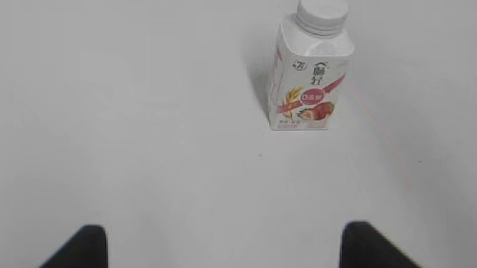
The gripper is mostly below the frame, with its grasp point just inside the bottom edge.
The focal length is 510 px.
axial distance tip to the bottle = 28 cm
the bottle left-right offset relative to the gripper = 7 cm right
